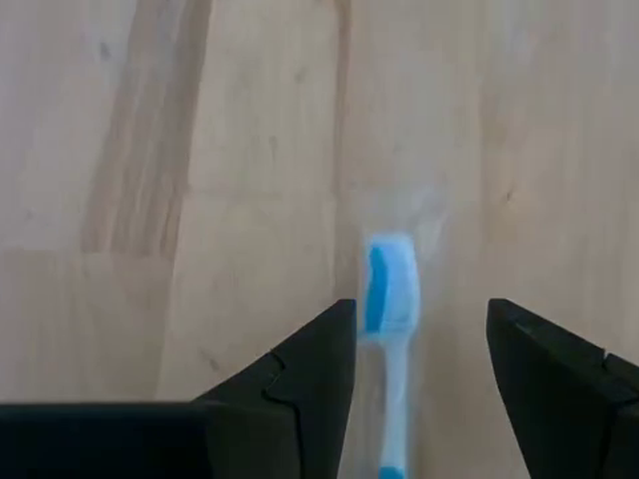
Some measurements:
> offset fingertips→the toothbrush, gripper frame, all three axes
Left: 0.2 inches, up: 0.1 inches and forward: 0.8 inches.
